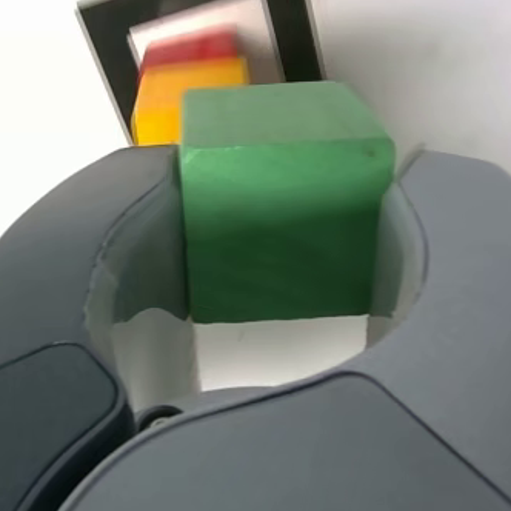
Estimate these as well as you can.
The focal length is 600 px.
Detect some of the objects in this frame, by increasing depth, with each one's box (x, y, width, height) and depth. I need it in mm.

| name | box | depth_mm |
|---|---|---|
| orange cube | [132, 57, 116, 88] | 203 |
| red cube | [140, 28, 100, 43] | 258 |

